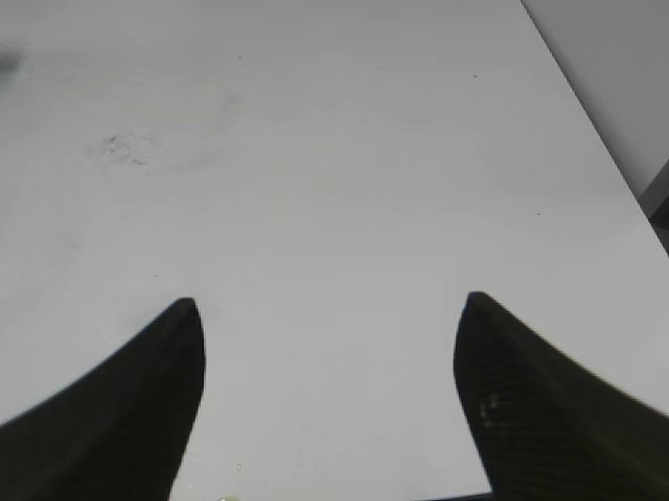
How far does the camera sit from pixel (576, 286)? 37.1 centimetres
Who's farther from the camera here, pixel (238, 177) or pixel (143, 390)? pixel (238, 177)
How distant is pixel (576, 286) from pixel (238, 177)? 27.7 centimetres
What is the range offset of pixel (191, 292) behind pixel (159, 350)? 28.0 centimetres
Depth of pixel (482, 220) from the viewer? 40.7 centimetres
